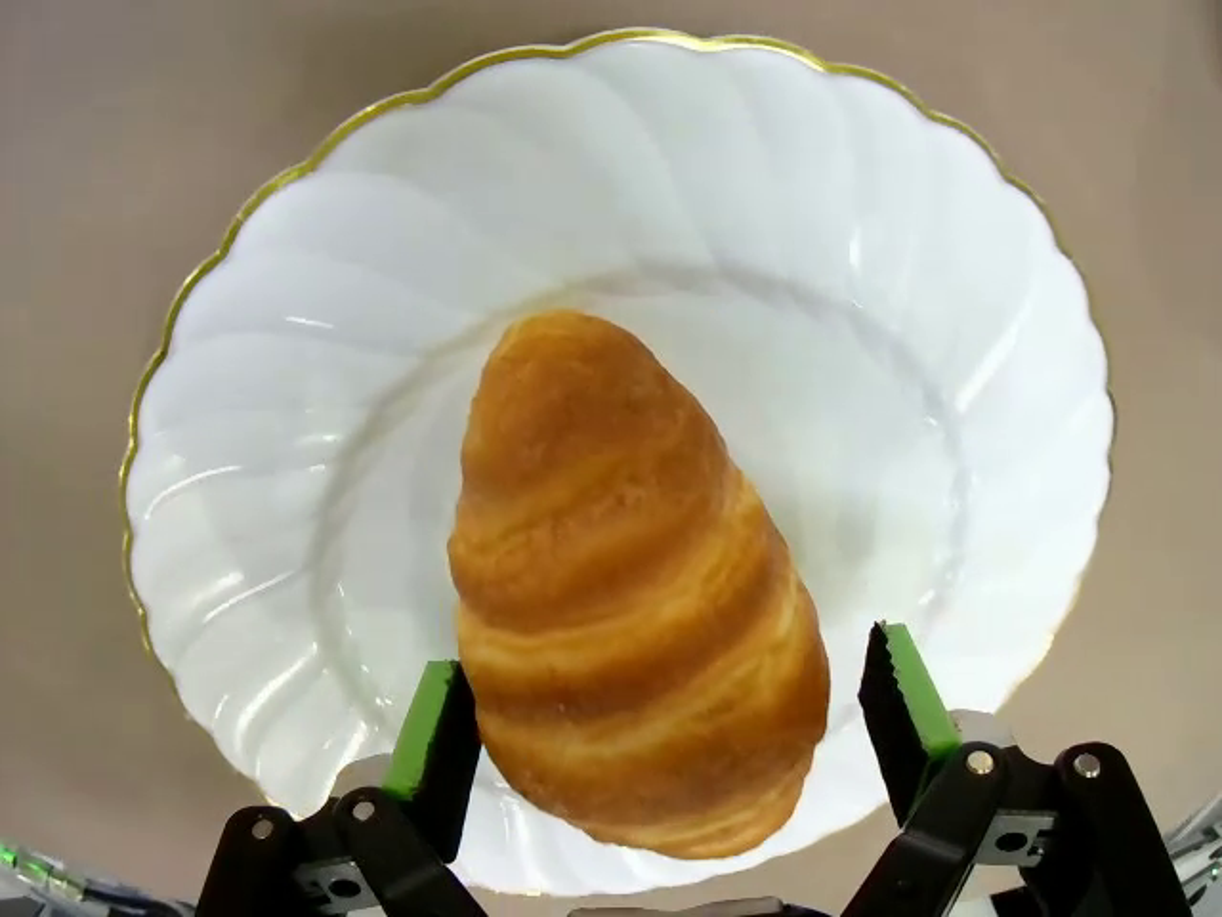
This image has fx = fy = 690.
Which way, left or right, should the round white scalloped plate at column 860, row 287 be pushed, as seen from the camera, to bring it to the middle of the picture? -> left
After a quarter turn to the right, which edge would the round white scalloped plate at column 860, row 287 be closer to, the top or bottom? -> bottom
